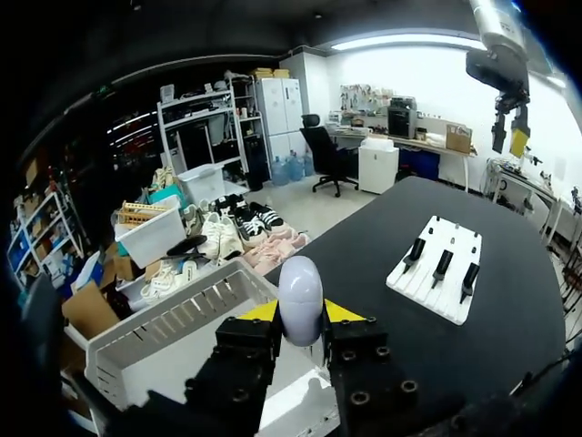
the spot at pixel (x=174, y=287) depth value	58 cm
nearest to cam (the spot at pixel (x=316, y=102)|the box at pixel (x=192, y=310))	the box at pixel (x=192, y=310)
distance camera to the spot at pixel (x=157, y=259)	79 cm
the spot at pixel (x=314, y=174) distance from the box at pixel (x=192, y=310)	336 cm
